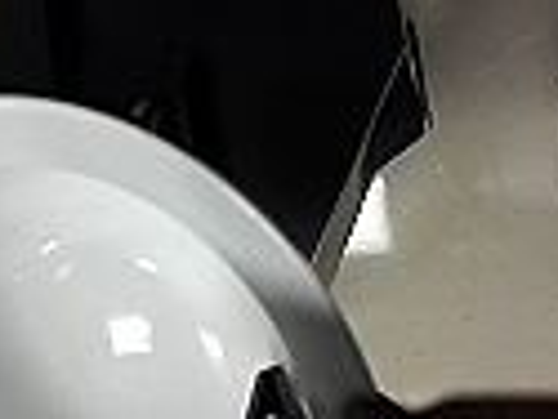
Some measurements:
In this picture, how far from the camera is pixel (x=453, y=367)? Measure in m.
0.711 m
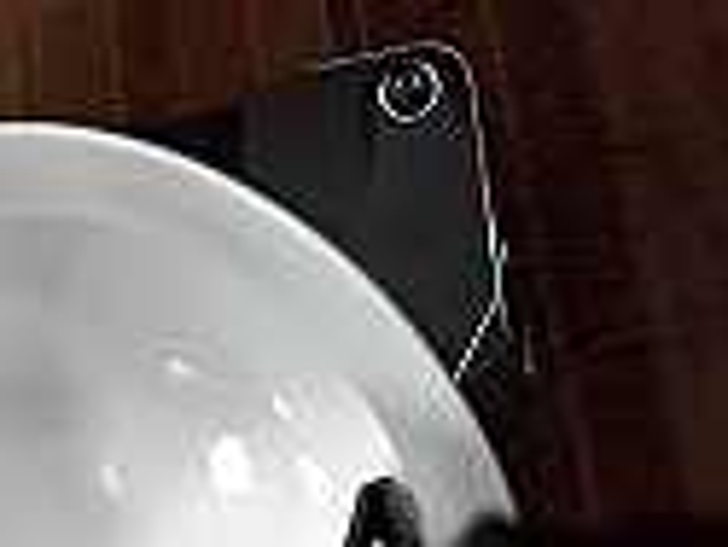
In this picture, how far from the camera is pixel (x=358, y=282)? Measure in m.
0.111 m
